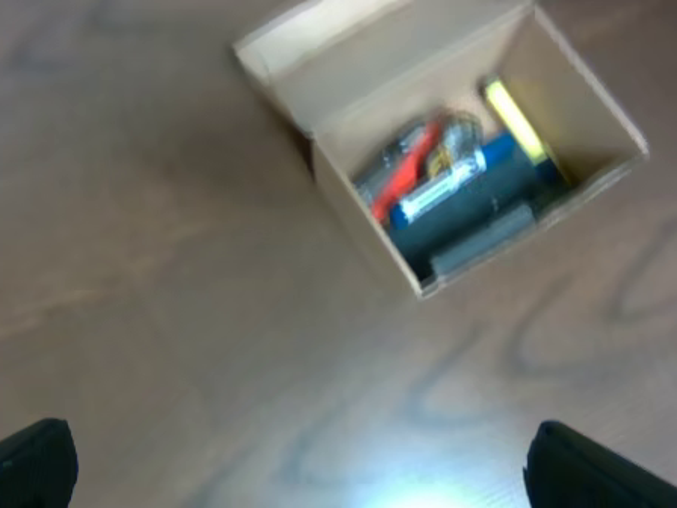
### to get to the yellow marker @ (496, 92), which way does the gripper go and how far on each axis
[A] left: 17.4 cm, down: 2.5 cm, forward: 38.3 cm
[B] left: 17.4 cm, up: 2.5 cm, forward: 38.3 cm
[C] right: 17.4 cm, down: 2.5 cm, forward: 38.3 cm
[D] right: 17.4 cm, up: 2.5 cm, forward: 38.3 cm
D

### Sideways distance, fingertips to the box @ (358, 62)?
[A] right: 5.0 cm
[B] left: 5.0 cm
A

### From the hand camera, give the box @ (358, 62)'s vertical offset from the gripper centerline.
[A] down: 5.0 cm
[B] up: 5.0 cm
B

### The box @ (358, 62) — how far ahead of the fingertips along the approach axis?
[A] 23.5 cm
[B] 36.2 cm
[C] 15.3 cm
B

